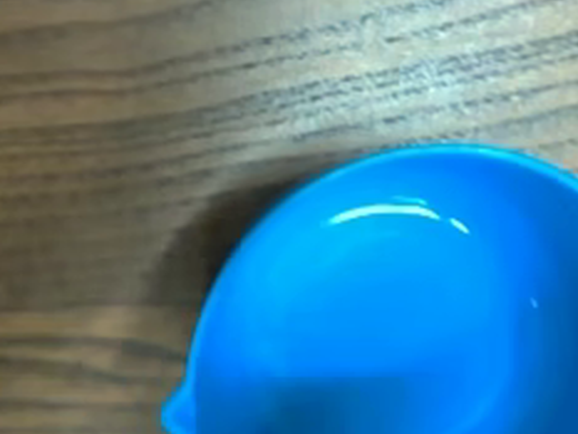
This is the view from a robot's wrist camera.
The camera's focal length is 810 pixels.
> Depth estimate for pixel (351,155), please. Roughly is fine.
around 7in
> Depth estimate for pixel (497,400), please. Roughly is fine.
around 7in
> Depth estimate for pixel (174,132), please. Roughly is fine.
around 7in
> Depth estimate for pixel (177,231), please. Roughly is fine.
around 7in
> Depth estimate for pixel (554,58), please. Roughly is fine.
around 7in
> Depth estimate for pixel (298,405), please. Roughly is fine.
around 7in
